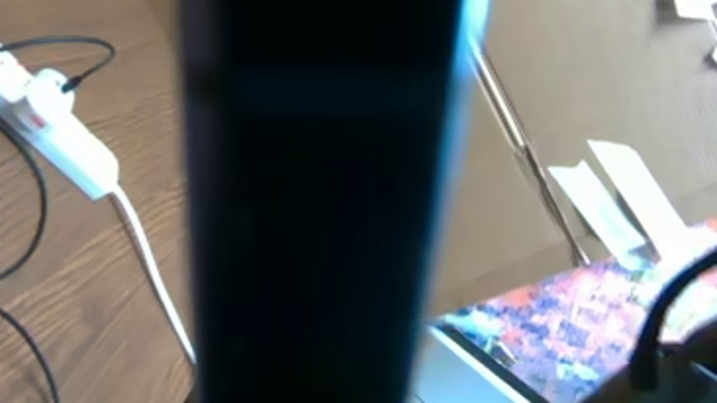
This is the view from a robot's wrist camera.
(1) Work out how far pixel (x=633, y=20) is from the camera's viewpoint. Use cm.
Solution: about 98.1 cm
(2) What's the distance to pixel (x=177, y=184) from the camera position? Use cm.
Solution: about 87.9 cm
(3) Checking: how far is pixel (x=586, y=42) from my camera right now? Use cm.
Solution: about 99.5 cm
